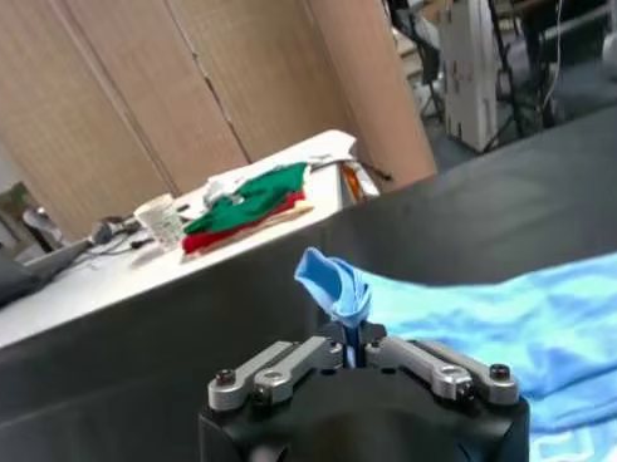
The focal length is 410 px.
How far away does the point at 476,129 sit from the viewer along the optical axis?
8.176 feet

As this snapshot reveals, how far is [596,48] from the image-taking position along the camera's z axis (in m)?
3.19

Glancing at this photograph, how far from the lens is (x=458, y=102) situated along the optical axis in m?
2.71

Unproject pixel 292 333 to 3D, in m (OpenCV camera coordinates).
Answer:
(-0.015, 0.100, 0.407)

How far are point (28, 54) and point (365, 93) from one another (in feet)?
4.37

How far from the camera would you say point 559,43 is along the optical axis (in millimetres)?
3195

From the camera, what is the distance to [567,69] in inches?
123.85

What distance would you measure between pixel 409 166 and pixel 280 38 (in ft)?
2.36

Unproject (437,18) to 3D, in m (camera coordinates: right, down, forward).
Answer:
(0.832, -1.364, 2.587)

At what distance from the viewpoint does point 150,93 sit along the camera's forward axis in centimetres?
174.1

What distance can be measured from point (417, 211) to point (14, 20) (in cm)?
186.4

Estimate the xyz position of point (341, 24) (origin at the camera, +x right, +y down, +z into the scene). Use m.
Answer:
(0.119, -0.744, 1.479)

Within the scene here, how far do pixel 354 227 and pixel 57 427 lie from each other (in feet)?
1.32

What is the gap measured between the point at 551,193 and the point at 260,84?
4.722 ft

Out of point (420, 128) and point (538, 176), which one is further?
point (420, 128)

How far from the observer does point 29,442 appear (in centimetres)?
45.4

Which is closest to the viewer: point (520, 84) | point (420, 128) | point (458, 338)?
point (458, 338)

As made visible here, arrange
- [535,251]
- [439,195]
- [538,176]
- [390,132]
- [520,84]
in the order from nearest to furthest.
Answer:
[535,251] < [538,176] < [439,195] < [390,132] < [520,84]

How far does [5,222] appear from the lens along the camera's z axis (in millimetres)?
3524

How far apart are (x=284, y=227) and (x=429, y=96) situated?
339.6 cm

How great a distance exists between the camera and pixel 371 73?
4.866 feet

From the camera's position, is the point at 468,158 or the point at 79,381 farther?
the point at 468,158

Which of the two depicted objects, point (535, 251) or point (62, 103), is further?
point (62, 103)
